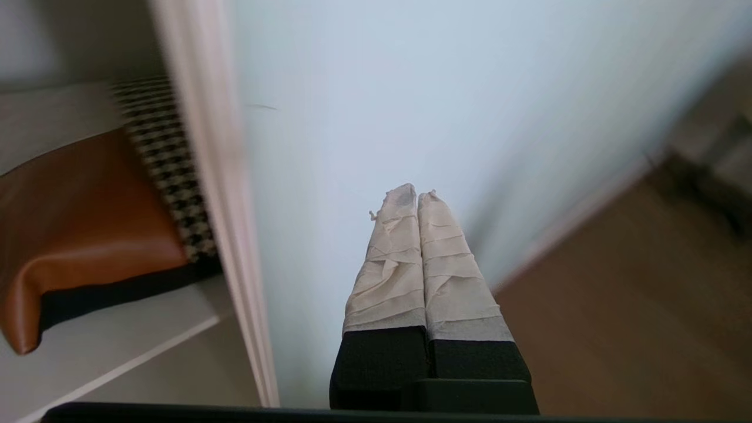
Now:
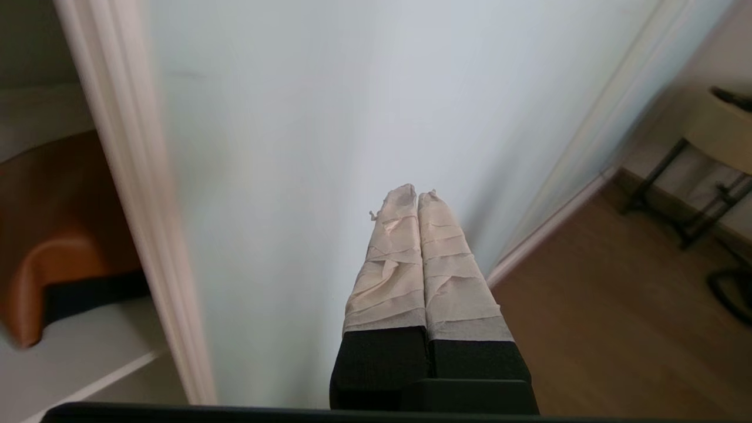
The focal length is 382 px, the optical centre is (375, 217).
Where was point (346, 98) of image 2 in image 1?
[295, 135]
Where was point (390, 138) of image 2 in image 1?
[358, 164]
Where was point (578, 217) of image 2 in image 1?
[616, 202]
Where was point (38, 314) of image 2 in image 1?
[35, 321]
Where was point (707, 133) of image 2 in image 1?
out of view
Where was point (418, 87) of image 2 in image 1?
[385, 111]
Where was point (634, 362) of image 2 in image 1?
[661, 361]
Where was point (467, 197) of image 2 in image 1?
[467, 202]
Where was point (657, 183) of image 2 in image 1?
[711, 166]
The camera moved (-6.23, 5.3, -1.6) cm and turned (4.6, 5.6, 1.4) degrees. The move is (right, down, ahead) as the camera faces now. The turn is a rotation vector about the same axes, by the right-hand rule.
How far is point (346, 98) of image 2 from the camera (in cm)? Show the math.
Same point in image 1: (295, 135)
Lens distortion: small
Without the rotation = (295, 135) rotated by (-4.6, -5.6, -1.4) degrees = (255, 167)
Shift in x = 255 - 346 = -91 px
Pixels from centre = 255 - 375 = -120 px
Depth = (focal length * move right - pixels from centre * move ahead) / shift = (382 * (-6.23) - (-120) * (-1.6)) / (-91) = (-2379.86 - 192) / (-91) = -2571.86 / (-91) = 28.3 cm
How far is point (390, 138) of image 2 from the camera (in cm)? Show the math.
Same point in image 1: (358, 164)
Lens distortion: small
Without the rotation = (358, 164) rotated by (-4.6, -5.6, -1.4) degrees = (320, 196)
Shift in x = 320 - 390 = -70 px
Pixels from centre = 320 - 375 = -55 px
Depth = (focal length * move right - pixels from centre * move ahead) / shift = (382 * (-6.23) - (-55) * (-1.6)) / (-70) = (-2379.86 - 88) / (-70) = -2467.86 / (-70) = 35.3 cm
